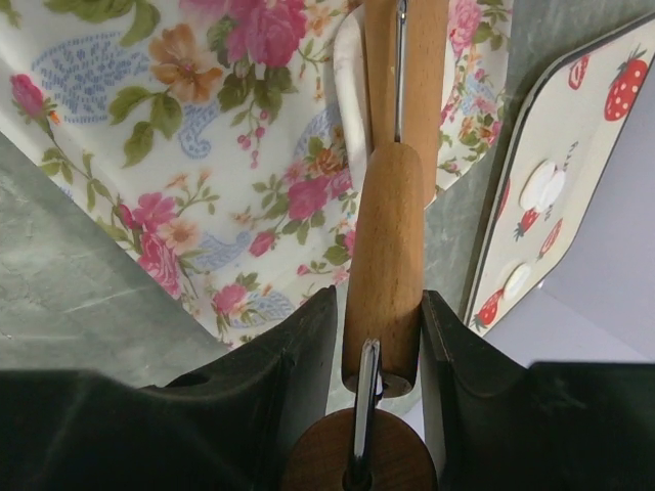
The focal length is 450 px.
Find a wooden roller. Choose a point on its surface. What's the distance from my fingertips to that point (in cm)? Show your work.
Where the fingertips would meet: pixel (376, 299), depth: about 14.9 cm
Wooden roller: pixel (384, 297), depth: about 12.9 cm
Ahead = object depth - fingertip depth = 12.9 - 14.9 = -2.0 cm
Right of the fingertips: about 0.3 cm
Down from the fingertips: about -0.3 cm
Distance = sqrt(ahead^2 + right^2 + down^2) = sqrt((-2.0)^2 + 0.3^2 + (-0.3)^2) = 2.0 cm
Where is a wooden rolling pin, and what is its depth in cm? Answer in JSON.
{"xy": [423, 97], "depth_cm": 17.9}
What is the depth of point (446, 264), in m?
0.397
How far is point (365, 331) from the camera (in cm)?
12.3
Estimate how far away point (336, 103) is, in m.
0.198
